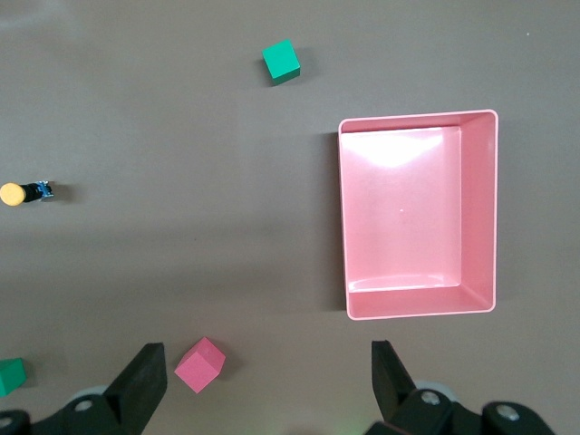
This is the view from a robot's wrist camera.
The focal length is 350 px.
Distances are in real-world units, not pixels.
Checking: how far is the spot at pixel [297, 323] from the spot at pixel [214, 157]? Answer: Approx. 35.3 cm
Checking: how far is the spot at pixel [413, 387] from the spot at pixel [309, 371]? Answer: Approx. 63.5 cm
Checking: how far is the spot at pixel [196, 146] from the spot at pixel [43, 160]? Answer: Approx. 28.7 cm
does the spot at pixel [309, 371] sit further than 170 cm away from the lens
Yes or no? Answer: No
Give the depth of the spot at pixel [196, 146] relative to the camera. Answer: Approx. 63.7 cm
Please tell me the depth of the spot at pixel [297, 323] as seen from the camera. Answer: Approx. 68.2 cm
